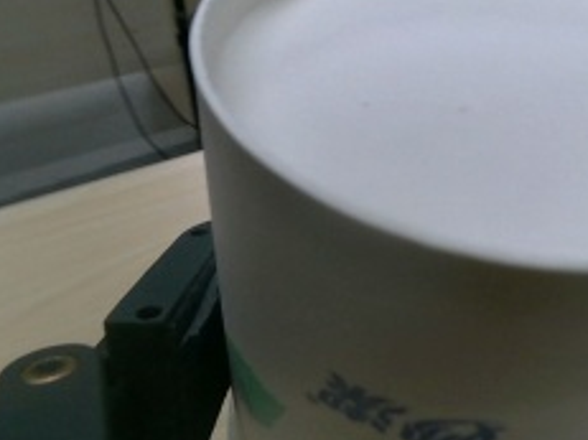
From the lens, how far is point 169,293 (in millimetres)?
78

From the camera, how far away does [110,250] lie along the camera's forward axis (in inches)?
14.52

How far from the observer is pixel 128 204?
40.4 centimetres

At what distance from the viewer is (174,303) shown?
2.98 inches

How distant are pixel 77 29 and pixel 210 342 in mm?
1388

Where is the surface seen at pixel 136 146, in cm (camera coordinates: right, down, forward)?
(-40.7, -19.4, 150.6)

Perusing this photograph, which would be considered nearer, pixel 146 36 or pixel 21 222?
pixel 21 222

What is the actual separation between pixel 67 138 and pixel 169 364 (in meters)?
1.472

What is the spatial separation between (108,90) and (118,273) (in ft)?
3.808

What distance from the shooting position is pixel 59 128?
4.619 ft

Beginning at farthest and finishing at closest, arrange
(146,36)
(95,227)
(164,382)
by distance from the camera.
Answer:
1. (146,36)
2. (95,227)
3. (164,382)

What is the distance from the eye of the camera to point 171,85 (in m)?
1.458

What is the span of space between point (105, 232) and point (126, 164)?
118.4cm

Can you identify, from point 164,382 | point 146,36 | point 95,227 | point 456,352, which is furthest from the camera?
point 146,36

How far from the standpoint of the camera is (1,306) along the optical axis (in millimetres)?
338

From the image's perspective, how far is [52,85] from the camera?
1.348 m

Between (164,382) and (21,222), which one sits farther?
(21,222)

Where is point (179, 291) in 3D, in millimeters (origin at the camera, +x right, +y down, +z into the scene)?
(-15, 10, 78)

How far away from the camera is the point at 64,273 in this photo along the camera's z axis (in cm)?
35.5

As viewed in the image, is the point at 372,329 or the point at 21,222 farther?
the point at 21,222

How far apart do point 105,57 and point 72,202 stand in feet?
3.493

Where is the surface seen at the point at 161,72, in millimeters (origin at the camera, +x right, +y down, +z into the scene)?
(-327, -371, 1433)

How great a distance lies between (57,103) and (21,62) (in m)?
0.116
